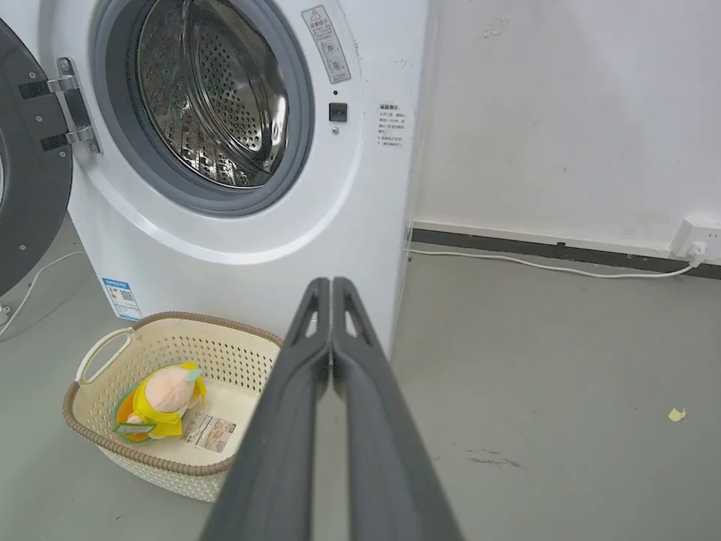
The estimated depth of the point at (487, 466) from the camera is 599 millimetres.
The point at (463, 378) and the point at (36, 516) differ in depth, and the closer of them is the point at (36, 516).
The actual distance between the point at (36, 516) and the point at (463, 378) is close to 731 millimetres.
Relative to the camera, the point at (505, 110) sits at a depth of 896 millimetres.
The distance from the camera to the point at (260, 340) is 596 millimetres.
From the lens, the point at (449, 385) is about 720 millimetres away.
